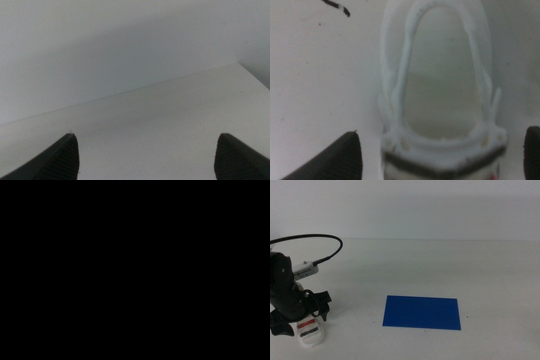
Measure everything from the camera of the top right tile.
TCP vertical move in camera frame for the shoe at [439, 87] ... Up
the shoe at [439, 87] forward offset from the jaw tips along the tool axis ... 2 cm
